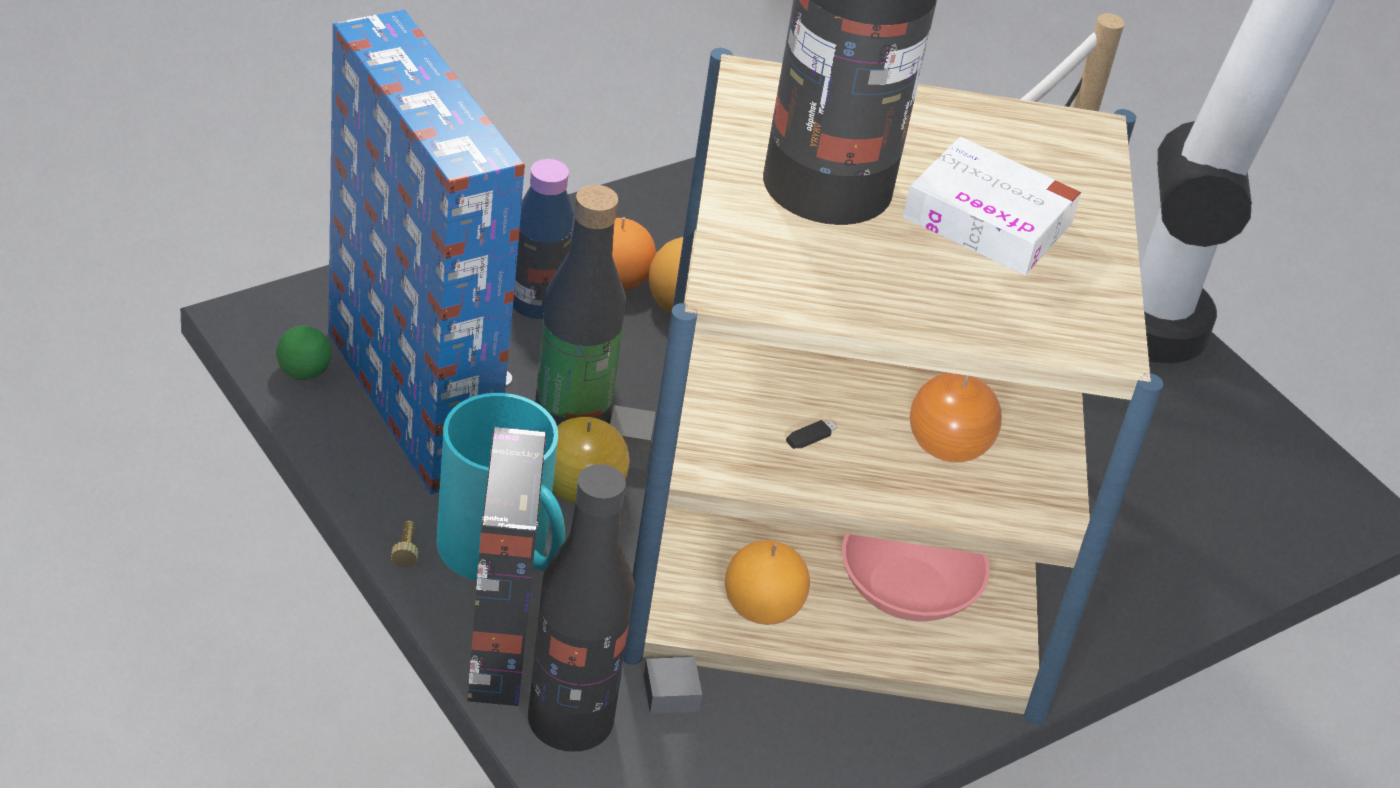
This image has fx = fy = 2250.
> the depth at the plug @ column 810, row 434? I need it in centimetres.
154 cm
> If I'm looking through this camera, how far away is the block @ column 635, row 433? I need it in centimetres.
173 cm
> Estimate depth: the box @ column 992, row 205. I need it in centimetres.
146 cm
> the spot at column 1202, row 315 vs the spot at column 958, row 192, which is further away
The spot at column 1202, row 315
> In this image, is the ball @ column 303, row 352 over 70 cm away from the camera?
Yes
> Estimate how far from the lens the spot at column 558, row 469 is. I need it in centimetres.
167 cm
